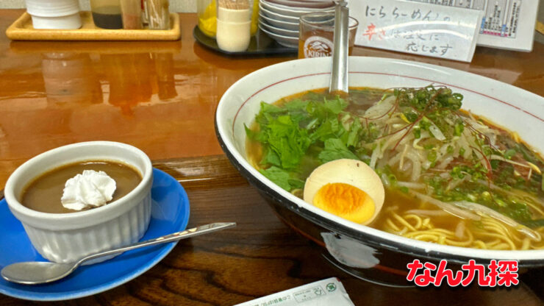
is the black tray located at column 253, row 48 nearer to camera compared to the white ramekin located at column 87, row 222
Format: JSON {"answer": false}
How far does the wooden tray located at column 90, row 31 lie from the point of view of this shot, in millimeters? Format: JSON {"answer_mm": 670}
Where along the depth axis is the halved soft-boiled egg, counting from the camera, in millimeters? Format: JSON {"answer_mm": 329}
